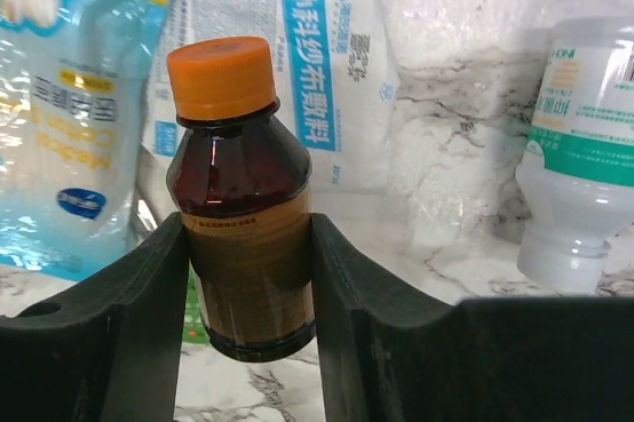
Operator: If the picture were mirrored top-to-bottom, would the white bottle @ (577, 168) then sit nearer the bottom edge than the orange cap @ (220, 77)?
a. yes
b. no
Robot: b.
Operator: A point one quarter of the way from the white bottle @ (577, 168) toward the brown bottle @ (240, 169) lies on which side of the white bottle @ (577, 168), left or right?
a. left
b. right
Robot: a.
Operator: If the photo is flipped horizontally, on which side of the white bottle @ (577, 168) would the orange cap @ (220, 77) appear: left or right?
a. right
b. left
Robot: a.
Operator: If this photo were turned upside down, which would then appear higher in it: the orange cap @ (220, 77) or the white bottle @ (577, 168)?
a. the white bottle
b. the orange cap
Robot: a.
